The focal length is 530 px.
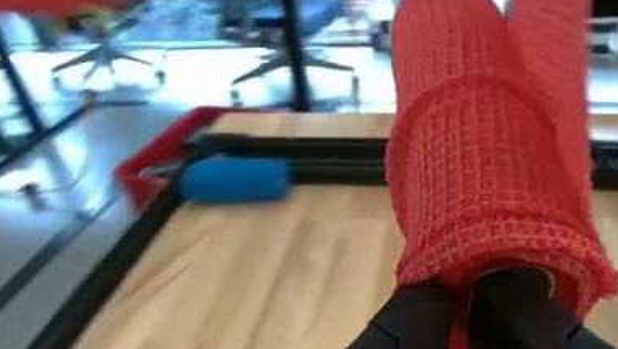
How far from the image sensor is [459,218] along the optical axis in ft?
0.302

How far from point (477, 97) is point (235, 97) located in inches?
124.96

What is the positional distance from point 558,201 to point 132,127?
10.351ft

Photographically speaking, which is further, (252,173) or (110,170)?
(110,170)

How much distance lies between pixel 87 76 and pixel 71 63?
11.8 centimetres

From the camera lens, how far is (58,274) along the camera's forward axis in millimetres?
2045

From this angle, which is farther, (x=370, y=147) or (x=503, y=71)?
(x=370, y=147)

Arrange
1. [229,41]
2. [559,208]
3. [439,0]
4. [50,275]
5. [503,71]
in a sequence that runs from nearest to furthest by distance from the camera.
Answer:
[559,208] < [503,71] < [439,0] < [50,275] < [229,41]

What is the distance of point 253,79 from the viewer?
3.304 metres

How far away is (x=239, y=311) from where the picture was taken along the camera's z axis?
456mm

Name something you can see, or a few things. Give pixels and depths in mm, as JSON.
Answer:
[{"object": "wound roll", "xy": [498, 262], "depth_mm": 87}]

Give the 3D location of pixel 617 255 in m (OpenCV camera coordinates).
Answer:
(0.277, 0.073, 0.438)

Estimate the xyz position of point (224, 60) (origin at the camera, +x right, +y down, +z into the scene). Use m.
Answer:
(-0.554, -0.773, 3.773)

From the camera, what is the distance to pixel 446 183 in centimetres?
10.1

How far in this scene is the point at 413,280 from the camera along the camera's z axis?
8.9cm

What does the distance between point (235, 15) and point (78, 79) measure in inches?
40.84

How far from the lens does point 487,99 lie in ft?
0.377

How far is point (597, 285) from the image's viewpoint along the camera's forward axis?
8.9 centimetres
